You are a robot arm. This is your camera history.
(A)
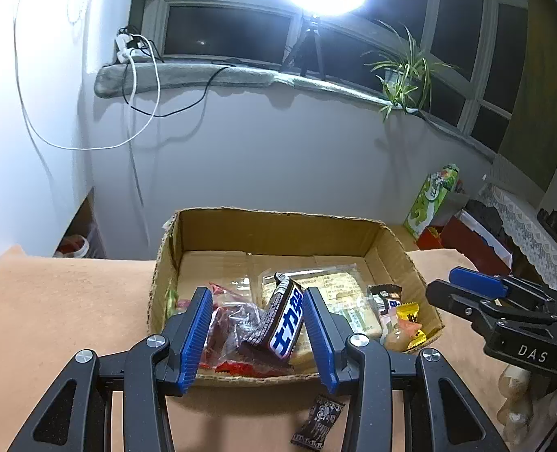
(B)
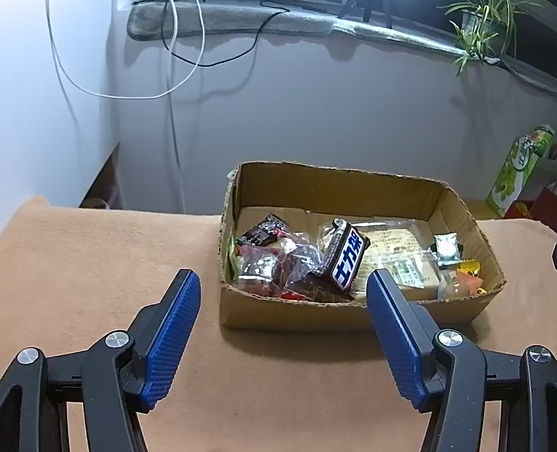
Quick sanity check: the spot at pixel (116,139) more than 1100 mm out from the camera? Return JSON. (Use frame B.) {"value": false}
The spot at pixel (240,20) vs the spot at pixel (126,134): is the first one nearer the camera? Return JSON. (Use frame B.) {"value": true}
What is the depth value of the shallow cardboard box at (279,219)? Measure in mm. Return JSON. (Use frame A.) {"value_mm": 276}
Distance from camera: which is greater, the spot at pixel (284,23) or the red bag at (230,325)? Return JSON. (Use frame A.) {"value": "spot at pixel (284,23)"}
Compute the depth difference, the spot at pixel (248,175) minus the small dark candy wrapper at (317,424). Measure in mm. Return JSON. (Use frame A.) {"value_mm": 505}
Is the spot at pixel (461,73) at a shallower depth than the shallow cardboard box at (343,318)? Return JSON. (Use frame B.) {"value": false}
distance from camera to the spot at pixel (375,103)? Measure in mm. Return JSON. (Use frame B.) {"value_mm": 690}
